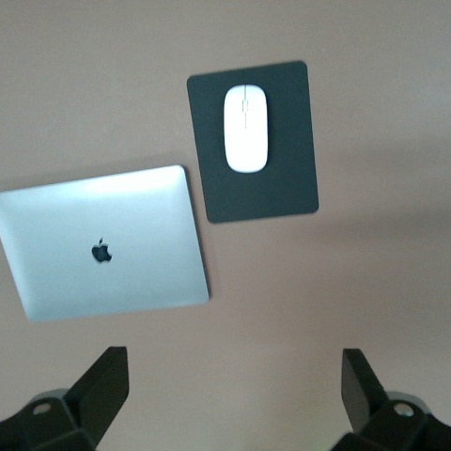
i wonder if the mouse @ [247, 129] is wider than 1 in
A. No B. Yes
B. Yes
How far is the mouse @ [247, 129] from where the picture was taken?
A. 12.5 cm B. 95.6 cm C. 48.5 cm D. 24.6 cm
C. 48.5 cm
